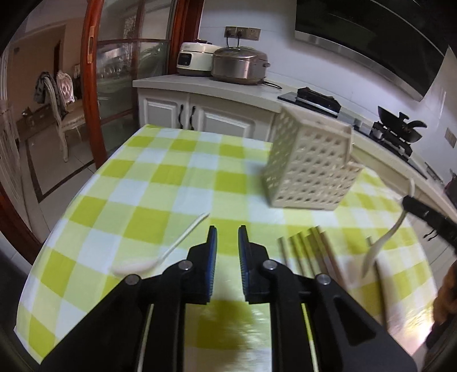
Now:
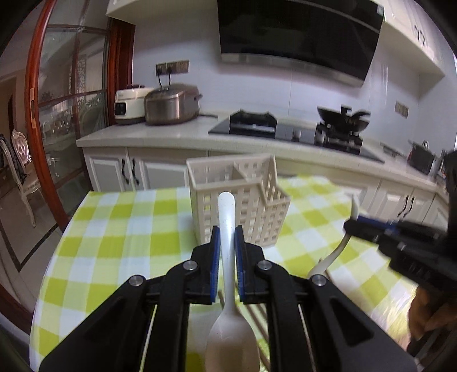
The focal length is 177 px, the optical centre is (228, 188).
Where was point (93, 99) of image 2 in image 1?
[153, 48]
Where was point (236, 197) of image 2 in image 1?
[327, 145]
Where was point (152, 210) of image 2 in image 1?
[218, 150]
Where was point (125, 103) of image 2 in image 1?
[191, 54]
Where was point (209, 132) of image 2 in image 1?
[277, 97]
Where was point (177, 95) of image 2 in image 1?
[248, 57]
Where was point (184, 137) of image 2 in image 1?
[253, 95]
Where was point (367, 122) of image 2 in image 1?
[420, 135]
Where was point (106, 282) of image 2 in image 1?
[156, 208]
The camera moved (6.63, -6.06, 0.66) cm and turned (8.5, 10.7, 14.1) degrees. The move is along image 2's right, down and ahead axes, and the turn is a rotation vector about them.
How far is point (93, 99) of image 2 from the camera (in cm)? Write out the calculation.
Match in image 1: (153, 48)
Lens distortion: too large to triangulate
Estimated depth ≈ 86.6 cm
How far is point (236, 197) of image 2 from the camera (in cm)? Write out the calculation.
Match in image 1: (327, 145)
Lens distortion: too large to triangulate
Estimated depth ≈ 22.0 cm
